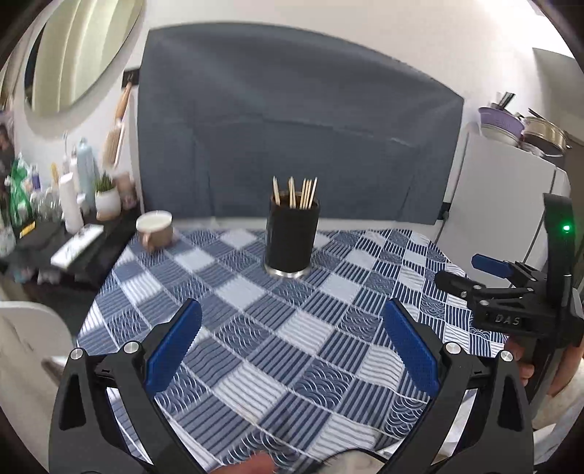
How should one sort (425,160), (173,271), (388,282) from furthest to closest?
(425,160), (388,282), (173,271)

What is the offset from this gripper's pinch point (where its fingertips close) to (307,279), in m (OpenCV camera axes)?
(0.037, 0.058, 0.359)

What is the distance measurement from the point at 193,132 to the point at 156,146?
12.2 centimetres

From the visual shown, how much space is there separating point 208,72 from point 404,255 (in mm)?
785

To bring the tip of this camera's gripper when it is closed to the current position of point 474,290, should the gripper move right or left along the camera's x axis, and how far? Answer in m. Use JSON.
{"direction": "right", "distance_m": 0.143}

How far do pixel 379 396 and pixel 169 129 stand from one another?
762 millimetres

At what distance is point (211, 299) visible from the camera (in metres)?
0.394

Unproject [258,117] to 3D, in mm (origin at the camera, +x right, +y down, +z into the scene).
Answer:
(-88, -329, 554)

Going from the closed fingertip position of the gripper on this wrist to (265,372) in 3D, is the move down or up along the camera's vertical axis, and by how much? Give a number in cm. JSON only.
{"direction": "down", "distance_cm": 16.2}

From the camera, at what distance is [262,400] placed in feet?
0.794

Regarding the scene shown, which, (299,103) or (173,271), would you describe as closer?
(173,271)

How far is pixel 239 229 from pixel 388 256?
0.443 meters

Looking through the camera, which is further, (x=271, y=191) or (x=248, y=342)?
(x=271, y=191)

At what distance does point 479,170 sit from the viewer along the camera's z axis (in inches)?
26.53

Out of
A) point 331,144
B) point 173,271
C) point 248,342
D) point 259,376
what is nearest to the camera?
point 259,376

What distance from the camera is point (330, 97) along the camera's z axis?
559 mm

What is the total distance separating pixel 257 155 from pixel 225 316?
445 millimetres

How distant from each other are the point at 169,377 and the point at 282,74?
0.666 m

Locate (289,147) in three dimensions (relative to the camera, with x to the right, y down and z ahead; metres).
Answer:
(-0.005, -0.259, 0.616)

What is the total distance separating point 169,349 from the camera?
2.88 inches

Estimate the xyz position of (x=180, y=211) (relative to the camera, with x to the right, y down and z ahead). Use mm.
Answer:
(-346, -81, 639)

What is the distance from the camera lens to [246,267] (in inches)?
19.67

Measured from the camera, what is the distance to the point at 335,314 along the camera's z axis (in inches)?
15.94

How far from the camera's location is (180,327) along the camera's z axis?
0.085 m

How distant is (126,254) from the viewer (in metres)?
0.458

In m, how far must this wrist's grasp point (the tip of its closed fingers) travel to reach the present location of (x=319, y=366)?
0.241

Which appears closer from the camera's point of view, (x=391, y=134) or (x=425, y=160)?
(x=391, y=134)
